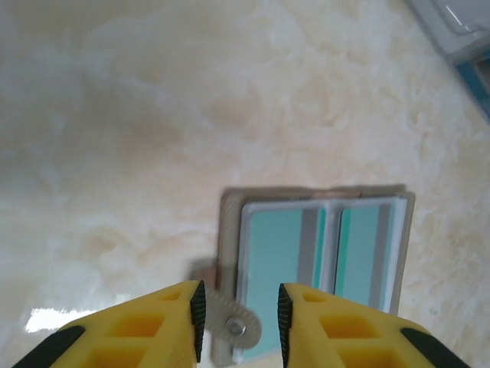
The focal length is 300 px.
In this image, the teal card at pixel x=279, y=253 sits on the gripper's right.
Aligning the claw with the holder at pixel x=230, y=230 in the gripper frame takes 0.7 centimeters to the left and 2.3 centimeters down.
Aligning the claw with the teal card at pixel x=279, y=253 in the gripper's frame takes 2.2 centimeters to the right and 3.9 centimeters down.
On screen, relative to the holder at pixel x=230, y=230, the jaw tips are lower.
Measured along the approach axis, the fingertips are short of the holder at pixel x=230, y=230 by 7.0 centimeters.
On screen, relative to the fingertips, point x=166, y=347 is lower.
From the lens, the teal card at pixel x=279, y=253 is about 17.3 centimeters away.
